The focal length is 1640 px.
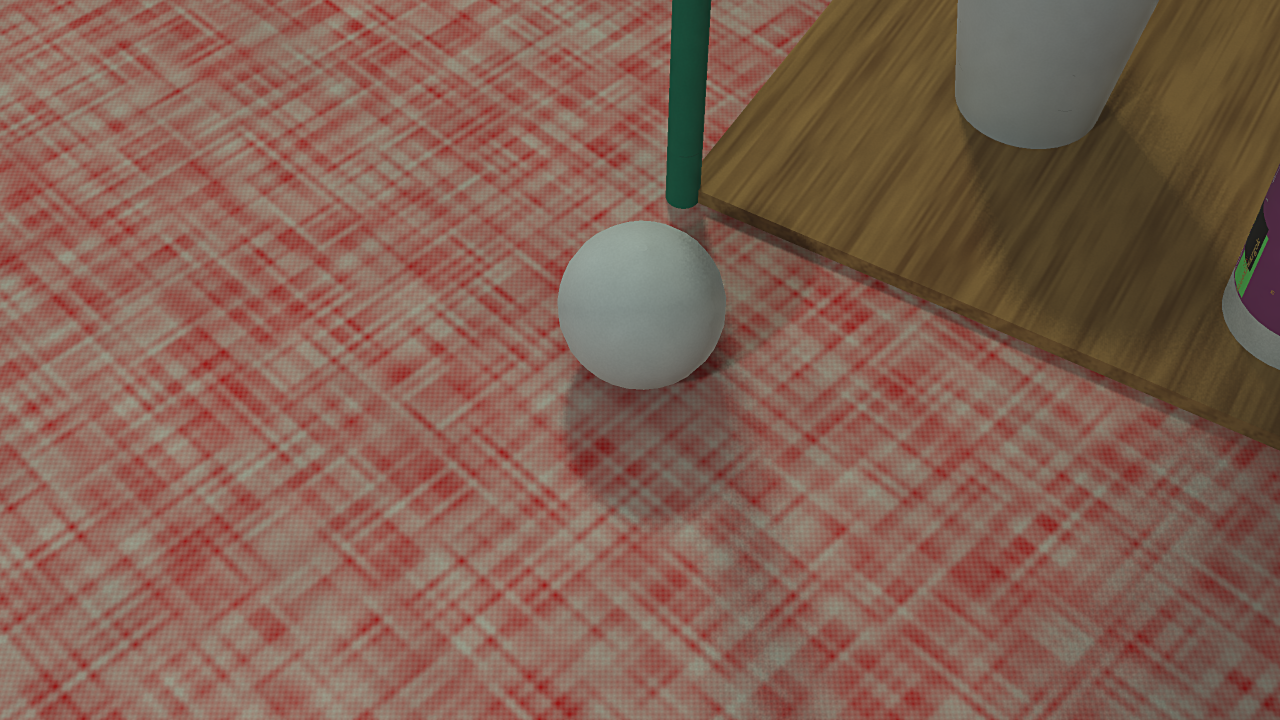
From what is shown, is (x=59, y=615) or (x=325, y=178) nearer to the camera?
(x=59, y=615)

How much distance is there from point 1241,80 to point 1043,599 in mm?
264

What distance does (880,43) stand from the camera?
2.202ft

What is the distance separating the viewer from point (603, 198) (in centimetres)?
62.3

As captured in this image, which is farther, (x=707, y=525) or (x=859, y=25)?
(x=859, y=25)

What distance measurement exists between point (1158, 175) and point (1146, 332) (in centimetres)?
8.1

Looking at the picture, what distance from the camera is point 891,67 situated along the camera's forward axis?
26.06 inches

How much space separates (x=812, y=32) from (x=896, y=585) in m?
0.26

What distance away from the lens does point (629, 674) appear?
496mm

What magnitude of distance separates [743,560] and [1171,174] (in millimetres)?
240

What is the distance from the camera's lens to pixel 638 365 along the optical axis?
20.94 inches

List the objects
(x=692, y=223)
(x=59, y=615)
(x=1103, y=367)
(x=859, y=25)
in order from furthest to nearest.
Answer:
(x=859, y=25) → (x=692, y=223) → (x=1103, y=367) → (x=59, y=615)

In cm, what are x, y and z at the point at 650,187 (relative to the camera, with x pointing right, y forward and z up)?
(0.4, 62.7, 6.6)

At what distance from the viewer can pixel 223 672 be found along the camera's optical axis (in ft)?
1.62

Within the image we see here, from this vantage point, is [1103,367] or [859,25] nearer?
[1103,367]

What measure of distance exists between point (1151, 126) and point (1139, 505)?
7.00 inches

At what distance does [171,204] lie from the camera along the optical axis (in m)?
0.62

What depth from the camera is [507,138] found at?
64.3 centimetres

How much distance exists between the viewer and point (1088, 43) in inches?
22.94

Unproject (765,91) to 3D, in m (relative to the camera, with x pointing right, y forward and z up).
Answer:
(0.050, 0.652, 0.107)

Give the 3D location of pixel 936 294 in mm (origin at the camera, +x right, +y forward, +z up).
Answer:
(106, 588, 23)

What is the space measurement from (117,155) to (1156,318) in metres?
0.39

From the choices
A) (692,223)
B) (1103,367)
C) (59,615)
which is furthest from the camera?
(692,223)
